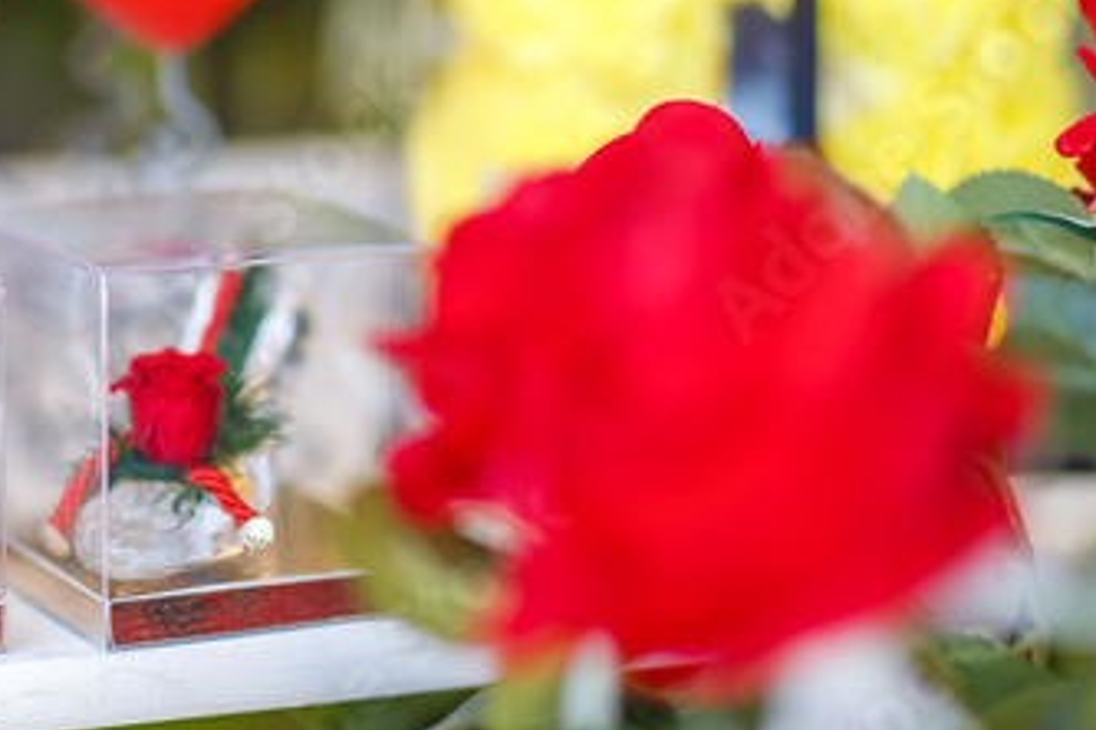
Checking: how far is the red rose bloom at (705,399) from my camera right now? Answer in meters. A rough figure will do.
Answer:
That's 0.43 meters.
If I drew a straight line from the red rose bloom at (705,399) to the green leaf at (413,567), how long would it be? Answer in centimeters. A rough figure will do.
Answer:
Looks like 7 centimeters.
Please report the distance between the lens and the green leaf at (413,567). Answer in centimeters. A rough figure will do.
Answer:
Approximately 48 centimeters.
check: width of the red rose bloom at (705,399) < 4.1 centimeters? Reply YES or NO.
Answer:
NO
